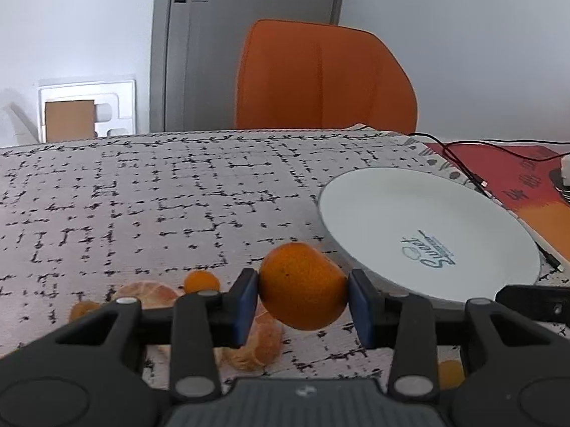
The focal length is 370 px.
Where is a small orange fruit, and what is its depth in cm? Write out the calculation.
Position in the image: (196, 278)
Endpoints: (183, 282), (218, 279)
Span in pixels = √((218 − 183)² + (282 − 279)²) = 35 px
True span ≈ 2.4 cm
Depth = focal length × true span / span in pixels = 370 × 2.4 / 35 = 25.4 cm
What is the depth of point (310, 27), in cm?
83.4
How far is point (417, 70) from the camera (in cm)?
129.3
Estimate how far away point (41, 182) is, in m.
0.333
